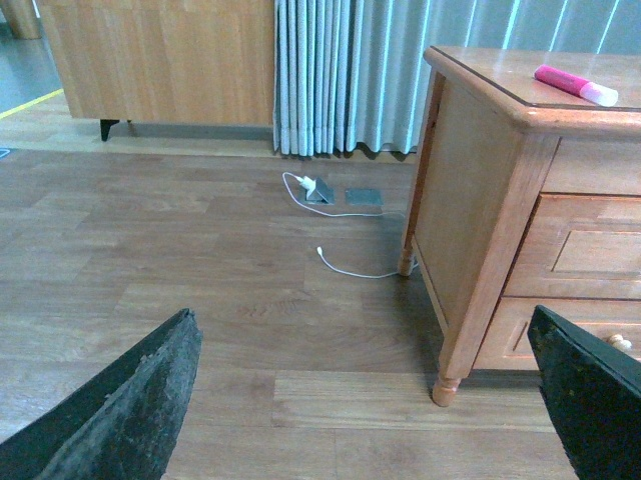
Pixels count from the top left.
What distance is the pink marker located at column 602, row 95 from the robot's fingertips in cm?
42.2 centimeters in a straight line.

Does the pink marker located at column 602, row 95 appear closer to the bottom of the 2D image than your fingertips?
No.

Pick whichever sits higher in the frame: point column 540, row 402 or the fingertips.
In the frame, the fingertips appear higher than point column 540, row 402.

